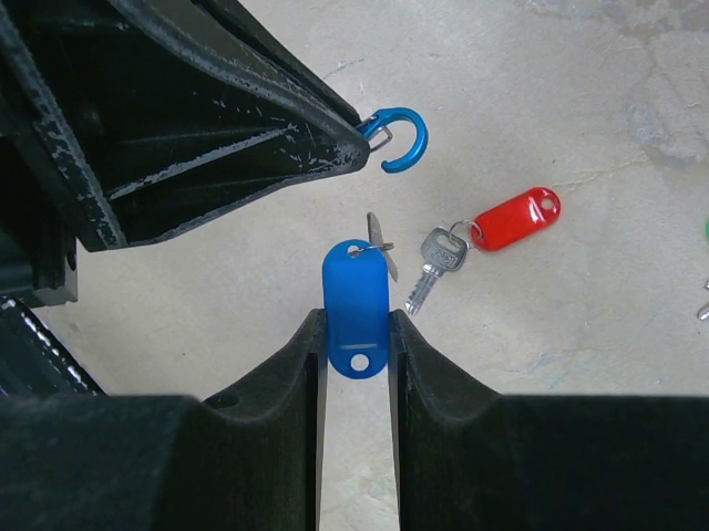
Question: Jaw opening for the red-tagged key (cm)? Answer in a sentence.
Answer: I'd put it at 2.1 centimeters.

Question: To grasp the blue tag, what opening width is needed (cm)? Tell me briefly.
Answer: Maybe 2.1 centimeters.

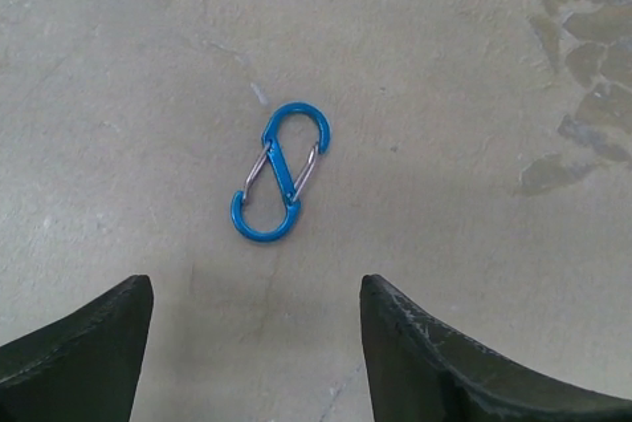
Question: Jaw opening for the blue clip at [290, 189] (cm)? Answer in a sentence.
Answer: I'd put it at 1.9 centimeters.

